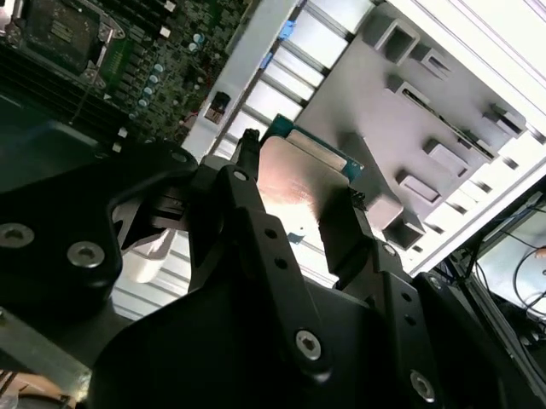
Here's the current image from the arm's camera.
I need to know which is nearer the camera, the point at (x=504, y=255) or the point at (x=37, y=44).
The point at (x=37, y=44).
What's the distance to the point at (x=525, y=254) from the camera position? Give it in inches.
54.7 inches.
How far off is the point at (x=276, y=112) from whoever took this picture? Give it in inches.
15.0 inches.
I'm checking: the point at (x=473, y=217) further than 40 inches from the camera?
No.
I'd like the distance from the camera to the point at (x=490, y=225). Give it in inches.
48.9 inches.
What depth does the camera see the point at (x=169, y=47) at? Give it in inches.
12.8 inches.
